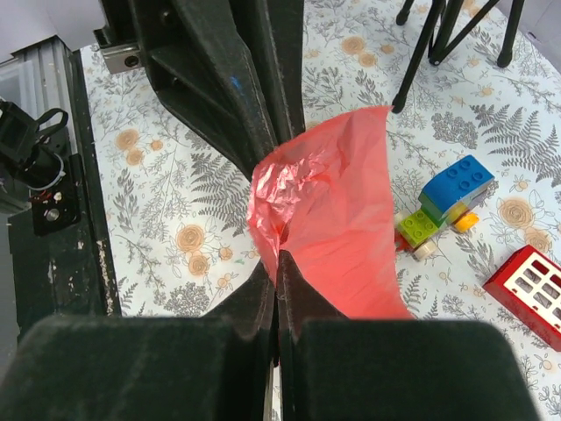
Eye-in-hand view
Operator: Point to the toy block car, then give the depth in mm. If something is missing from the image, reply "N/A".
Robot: <443, 206>, 330 millimeters
